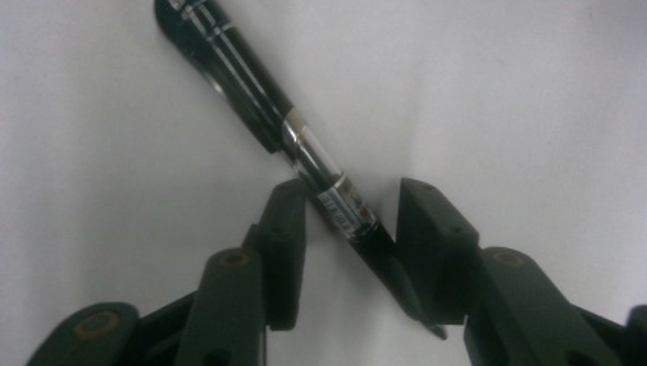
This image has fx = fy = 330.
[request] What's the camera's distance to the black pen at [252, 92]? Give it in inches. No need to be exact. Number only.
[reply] 4
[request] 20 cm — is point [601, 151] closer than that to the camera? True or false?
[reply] true
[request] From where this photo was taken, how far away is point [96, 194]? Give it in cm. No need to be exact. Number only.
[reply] 10
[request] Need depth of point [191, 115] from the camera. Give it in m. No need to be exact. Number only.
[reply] 0.10
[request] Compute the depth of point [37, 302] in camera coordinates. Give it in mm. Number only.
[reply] 108
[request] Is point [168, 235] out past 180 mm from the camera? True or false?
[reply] false
